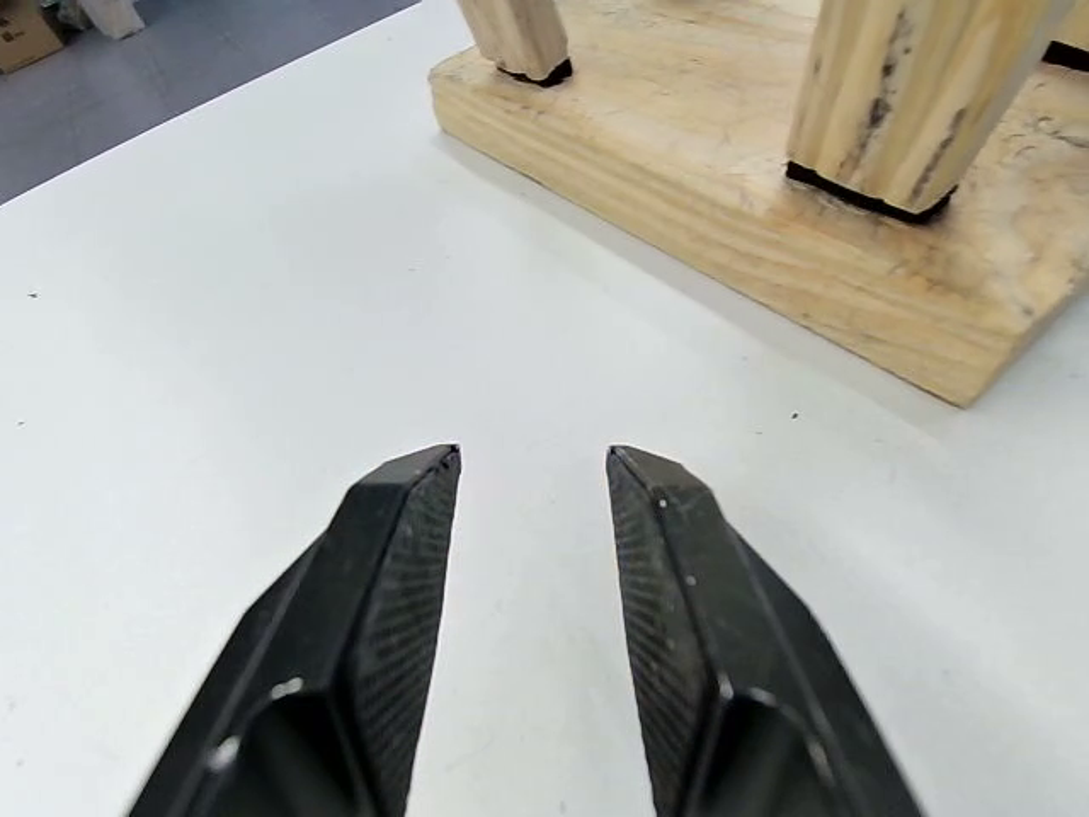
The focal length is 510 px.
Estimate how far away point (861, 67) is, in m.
0.117
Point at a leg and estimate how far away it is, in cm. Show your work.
Location: (909, 85)
Opposite edges: (809, 61), (1003, 113)
Apparent size = √((1003 − 809)² + (113 − 61)²) = 201 px
Physical size ≈ 4.4 cm
Depth = focal length × physical size ÷ apparent size = 510 × 4.4 ÷ 201 = 11.2 cm
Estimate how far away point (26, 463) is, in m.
0.175
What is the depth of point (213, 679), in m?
0.057
